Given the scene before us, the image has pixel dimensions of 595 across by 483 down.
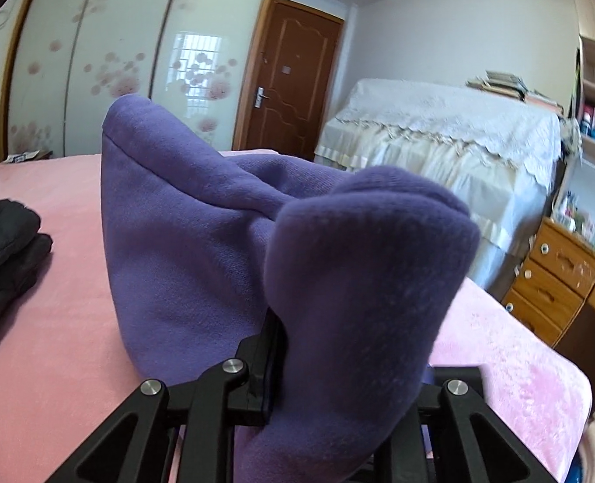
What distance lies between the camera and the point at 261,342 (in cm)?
8.5

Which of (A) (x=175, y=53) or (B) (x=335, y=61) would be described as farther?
(B) (x=335, y=61)

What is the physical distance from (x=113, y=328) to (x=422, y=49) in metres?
2.351

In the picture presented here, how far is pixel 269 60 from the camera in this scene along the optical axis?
2.223 m

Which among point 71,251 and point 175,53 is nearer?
point 71,251

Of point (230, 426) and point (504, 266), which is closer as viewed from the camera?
point (230, 426)

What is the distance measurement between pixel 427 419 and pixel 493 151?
4.136ft

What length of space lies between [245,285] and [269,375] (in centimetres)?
5.7

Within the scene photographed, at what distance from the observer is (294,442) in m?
0.063

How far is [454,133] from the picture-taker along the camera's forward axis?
3.561 ft

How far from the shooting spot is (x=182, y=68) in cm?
150.0

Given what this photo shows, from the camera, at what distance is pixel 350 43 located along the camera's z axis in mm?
2238

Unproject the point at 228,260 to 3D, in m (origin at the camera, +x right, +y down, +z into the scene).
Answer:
(-0.034, 0.009, 0.128)

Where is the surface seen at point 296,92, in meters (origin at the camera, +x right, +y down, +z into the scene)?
(-0.017, -1.567, 2.526)

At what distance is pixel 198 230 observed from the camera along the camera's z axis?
131 millimetres

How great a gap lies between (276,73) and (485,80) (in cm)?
197.1

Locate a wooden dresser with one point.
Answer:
(572,296)

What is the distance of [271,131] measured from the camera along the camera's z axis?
2.645 m
